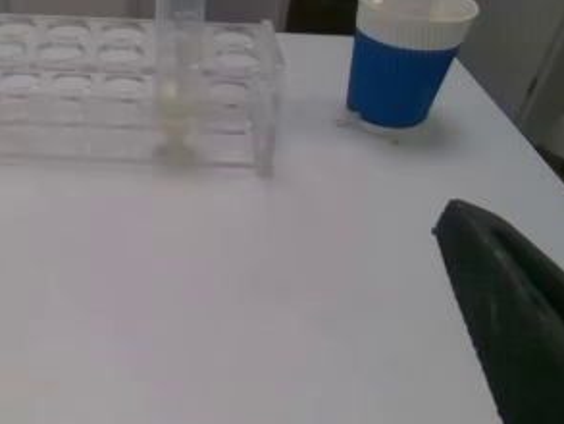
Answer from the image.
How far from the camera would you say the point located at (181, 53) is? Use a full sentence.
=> From where the picture was taken, the point located at (181, 53) is about 38.0 centimetres away.
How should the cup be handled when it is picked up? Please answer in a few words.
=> Gently, keeping it upright.
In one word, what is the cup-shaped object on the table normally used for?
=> Drinking
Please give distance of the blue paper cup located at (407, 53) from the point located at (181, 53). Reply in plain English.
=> Straight-line distance, the blue paper cup located at (407, 53) to the point located at (181, 53): 15.5 centimetres.
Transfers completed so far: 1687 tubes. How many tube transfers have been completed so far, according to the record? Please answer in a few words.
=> 1687 tubes
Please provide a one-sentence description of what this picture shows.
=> A clear plastic rack holding a transparent tube and a blue and white cup stand on a white table, with part of a dark gripper visible at the right edge.
